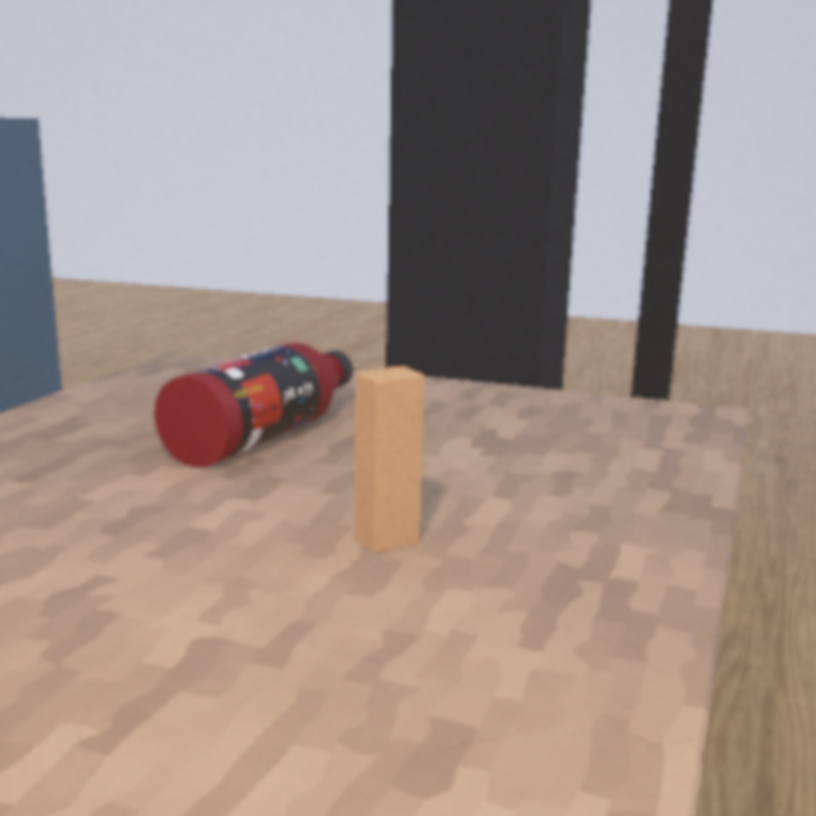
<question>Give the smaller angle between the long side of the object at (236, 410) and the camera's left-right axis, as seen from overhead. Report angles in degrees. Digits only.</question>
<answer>62</answer>
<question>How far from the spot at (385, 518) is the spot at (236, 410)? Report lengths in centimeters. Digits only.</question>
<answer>16.4</answer>
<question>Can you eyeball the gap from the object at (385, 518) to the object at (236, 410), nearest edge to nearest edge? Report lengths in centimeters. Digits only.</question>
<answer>13.4</answer>
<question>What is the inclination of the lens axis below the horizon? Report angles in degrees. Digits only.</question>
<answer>15</answer>
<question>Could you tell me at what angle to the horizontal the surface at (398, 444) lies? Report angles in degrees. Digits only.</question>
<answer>90</answer>
